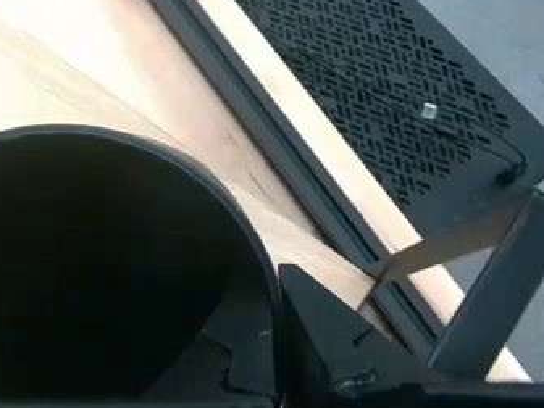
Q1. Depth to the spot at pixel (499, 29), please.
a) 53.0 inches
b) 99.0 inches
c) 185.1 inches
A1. a

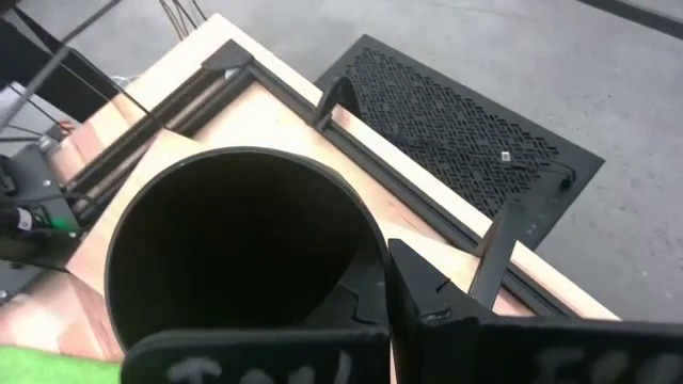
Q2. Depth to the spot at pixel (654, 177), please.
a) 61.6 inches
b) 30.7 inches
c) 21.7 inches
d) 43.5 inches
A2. d

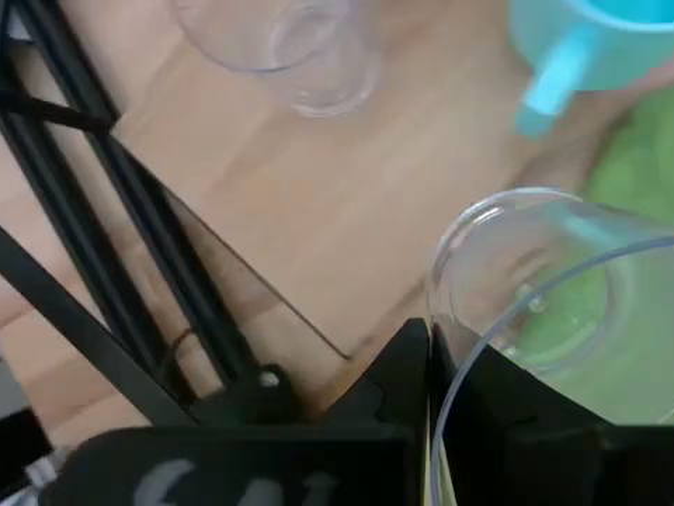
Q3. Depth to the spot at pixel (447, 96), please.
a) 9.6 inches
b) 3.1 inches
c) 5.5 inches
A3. a

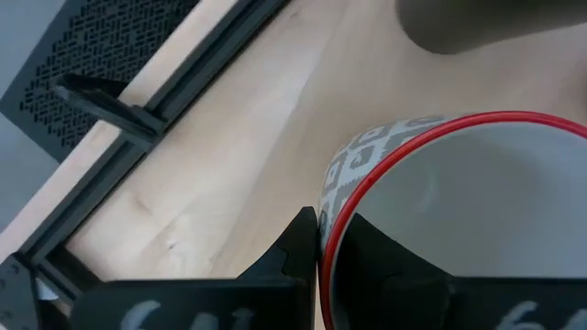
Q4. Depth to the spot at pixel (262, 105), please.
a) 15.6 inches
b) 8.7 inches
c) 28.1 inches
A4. b

